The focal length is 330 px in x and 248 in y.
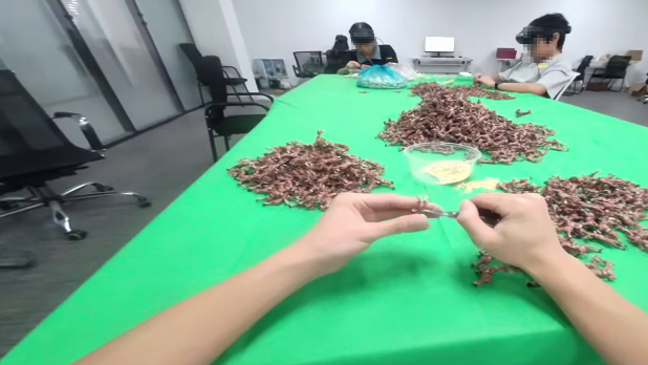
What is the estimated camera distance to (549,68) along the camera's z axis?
1.599m

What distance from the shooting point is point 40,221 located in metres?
2.022

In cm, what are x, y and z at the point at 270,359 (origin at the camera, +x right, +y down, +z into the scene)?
(-4.4, 19.6, 28.5)

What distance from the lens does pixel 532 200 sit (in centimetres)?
26.6

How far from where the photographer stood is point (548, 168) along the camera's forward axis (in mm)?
581

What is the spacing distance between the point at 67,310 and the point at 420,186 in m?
0.463

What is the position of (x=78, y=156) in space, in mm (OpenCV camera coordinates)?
(-1120, -151, 2023)

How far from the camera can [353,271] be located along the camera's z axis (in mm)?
363

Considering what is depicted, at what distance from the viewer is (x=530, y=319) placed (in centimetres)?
25.2

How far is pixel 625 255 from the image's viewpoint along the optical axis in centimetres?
30.9

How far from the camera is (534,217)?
258mm

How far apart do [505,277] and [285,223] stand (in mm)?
307

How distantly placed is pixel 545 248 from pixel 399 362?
0.187 meters

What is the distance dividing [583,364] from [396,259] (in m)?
0.276

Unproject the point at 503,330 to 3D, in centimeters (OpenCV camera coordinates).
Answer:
(15.3, 17.4, 25.0)

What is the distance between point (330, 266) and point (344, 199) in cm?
8.5

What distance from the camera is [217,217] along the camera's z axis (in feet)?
1.728
